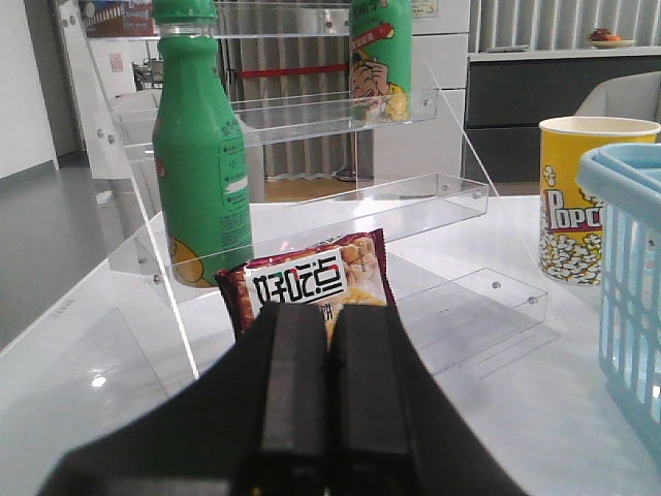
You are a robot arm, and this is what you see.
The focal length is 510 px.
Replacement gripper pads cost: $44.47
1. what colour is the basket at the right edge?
light blue
2. Work out how much farther the point at (x=585, y=378) lies from the camera than the point at (x=440, y=409) does. I need it in cm. Reply in plain English.
The depth of the point at (x=585, y=378) exceeds that of the point at (x=440, y=409) by 35 centimetres.
3. What distance separates the point at (x=576, y=439) from the cracker pack at (x=311, y=284)? I need it in cm. Reply in plain English.
The segment joining the point at (x=576, y=439) and the cracker pack at (x=311, y=284) has a length of 22 centimetres.
4. Is it the case that the point at (x=578, y=445) is closer to the camera than the point at (x=197, y=406)? Write 1 for yes and 0 for no.
0
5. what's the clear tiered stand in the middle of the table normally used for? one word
display
6. Who's closer to the camera, the point at (x=576, y=439) or the point at (x=548, y=316)? Reply in plain English.
The nearer to the camera, of the point at (x=576, y=439) and the point at (x=548, y=316), is the point at (x=576, y=439).
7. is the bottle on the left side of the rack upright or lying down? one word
upright
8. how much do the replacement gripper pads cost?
$44.47
